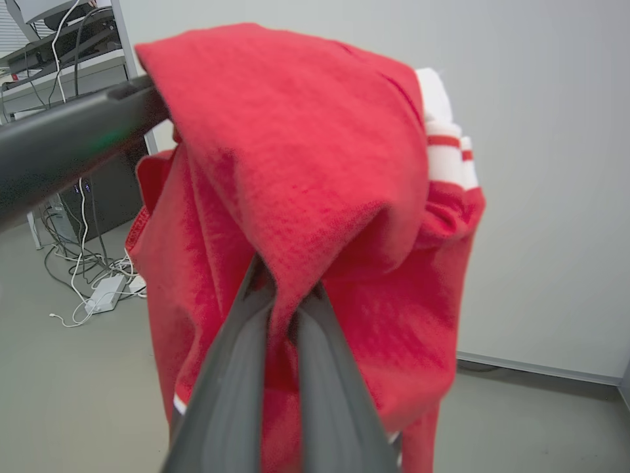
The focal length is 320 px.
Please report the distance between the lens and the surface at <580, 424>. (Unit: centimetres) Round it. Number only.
61
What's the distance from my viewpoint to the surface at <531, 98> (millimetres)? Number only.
473
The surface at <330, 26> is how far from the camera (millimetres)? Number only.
517
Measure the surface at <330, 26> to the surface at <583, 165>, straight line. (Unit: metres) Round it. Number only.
0.44
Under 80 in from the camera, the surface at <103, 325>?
Yes
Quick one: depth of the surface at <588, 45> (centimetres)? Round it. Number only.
43
